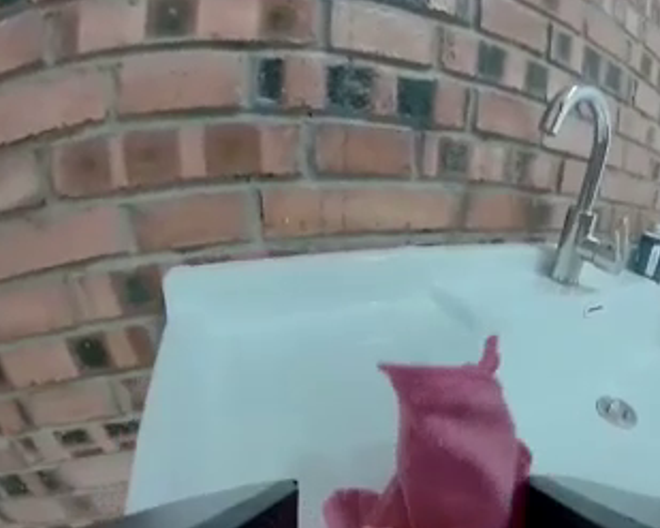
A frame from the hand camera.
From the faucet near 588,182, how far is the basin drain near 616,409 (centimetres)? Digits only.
31.3
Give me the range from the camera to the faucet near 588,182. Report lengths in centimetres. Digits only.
35.4
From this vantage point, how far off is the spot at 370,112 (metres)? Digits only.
0.332
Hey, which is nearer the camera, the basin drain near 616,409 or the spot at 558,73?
basin drain near 616,409
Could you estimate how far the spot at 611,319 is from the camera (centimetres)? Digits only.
36.4
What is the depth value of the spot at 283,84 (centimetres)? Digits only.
30.5
